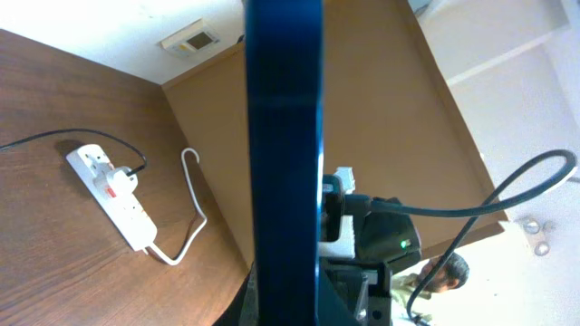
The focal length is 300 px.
**Question:** Check if the phone located at x=284, y=137 is closer to camera than point x=478, y=285.
**Answer:** yes

**Question:** Is the gap between the camera and the socket located at x=134, y=221 smaller than 700mm?
**Answer:** yes

**Question:** From the camera, how far is the charger located at x=120, y=181?
**Answer:** about 492mm

**Question:** What's the z-distance of point x=300, y=120 from the camera?
**Answer:** about 51mm

**Question:** Looking at this photo, what's the depth of point x=493, y=251?
**Answer:** about 2062mm

